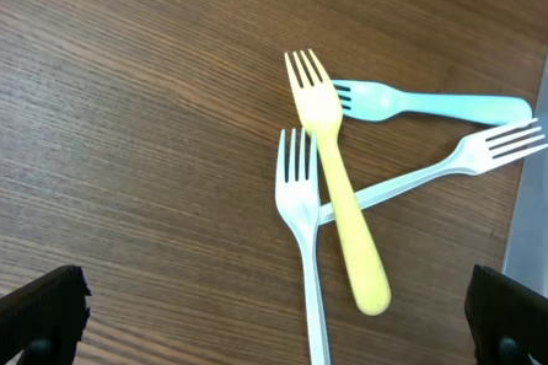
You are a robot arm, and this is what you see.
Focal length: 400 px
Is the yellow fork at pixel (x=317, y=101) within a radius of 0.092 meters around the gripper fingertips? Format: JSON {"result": false}
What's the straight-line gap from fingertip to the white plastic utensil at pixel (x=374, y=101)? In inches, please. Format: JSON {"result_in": 7.1}
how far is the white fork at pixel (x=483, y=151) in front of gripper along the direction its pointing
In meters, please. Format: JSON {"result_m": 0.165}
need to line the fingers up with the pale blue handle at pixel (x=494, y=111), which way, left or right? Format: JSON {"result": "right"}
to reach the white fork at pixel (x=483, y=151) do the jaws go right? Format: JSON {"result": true}
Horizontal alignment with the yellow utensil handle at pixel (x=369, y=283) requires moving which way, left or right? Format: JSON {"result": "right"}
